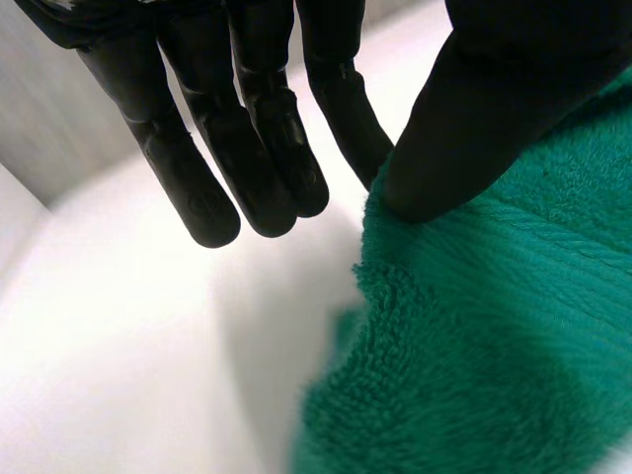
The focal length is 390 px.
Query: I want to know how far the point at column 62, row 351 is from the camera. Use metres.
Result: Roughly 0.270m from the viewpoint.
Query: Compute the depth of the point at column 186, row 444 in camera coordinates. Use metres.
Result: Roughly 0.168m from the viewpoint.
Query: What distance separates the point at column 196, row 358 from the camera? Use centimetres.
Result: About 20.7cm from the camera.
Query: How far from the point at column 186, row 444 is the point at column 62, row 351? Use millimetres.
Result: 158mm or so.
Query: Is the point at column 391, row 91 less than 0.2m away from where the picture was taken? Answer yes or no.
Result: No
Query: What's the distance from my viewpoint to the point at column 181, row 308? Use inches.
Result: Its depth is about 9.8in.
